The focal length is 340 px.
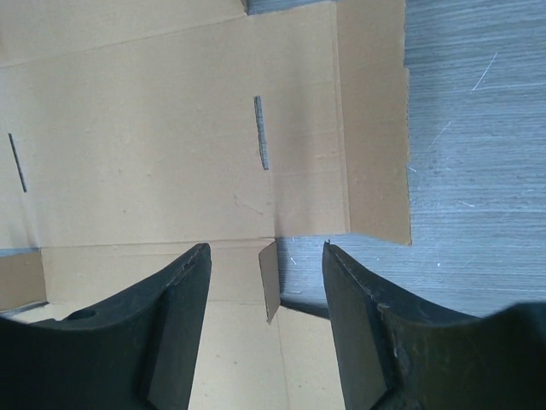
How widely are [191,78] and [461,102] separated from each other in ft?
0.693

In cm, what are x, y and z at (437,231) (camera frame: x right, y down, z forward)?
(13.5, 1.8, 26.7)

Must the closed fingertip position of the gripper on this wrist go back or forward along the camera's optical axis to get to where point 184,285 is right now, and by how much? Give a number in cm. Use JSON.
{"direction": "back", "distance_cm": 4.4}

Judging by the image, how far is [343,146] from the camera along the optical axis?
10.51 inches

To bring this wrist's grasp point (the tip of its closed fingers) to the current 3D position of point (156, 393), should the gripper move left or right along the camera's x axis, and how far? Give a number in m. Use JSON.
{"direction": "left", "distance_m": 0.025}

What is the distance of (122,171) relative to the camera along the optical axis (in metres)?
0.312

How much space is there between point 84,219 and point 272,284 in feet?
0.654

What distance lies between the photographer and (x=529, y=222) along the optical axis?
252 mm

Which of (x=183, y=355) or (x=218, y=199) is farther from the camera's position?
(x=218, y=199)

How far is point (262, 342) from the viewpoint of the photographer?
32.3 cm

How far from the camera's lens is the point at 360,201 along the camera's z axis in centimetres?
27.4

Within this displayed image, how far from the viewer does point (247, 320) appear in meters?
0.321

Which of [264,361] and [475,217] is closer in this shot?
[475,217]

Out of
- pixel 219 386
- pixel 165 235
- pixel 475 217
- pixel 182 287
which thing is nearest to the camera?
pixel 182 287

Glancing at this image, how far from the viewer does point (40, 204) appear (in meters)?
0.341

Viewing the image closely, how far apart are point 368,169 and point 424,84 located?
73 mm

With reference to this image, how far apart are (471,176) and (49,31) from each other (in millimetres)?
377

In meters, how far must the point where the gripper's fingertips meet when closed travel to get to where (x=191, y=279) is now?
0.043

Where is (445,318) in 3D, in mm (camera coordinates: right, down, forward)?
(36, 22, 67)

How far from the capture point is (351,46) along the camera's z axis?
249 mm

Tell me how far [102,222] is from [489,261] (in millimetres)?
347

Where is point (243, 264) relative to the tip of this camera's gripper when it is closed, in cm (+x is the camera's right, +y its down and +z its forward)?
(-2.1, 3.3, 15.8)

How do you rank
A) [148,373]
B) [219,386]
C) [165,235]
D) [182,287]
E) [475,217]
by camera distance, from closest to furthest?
[148,373] < [182,287] < [475,217] < [165,235] < [219,386]

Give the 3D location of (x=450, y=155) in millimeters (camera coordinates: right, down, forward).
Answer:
(138, -40, 252)

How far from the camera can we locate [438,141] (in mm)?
252

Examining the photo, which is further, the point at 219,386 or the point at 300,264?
the point at 219,386

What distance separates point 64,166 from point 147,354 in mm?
312
